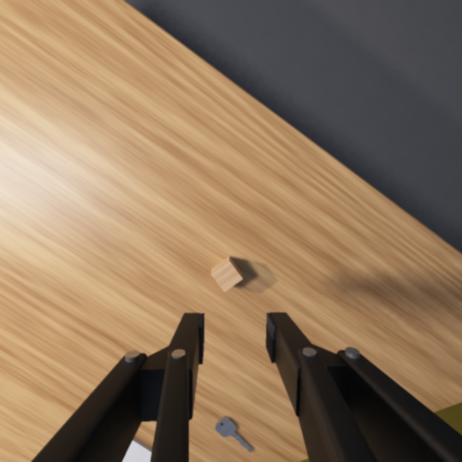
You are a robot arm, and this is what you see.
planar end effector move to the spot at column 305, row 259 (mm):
right: 86, then up: 5
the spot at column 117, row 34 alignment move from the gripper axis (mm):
left: 105, then up: 230
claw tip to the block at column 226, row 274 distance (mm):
123
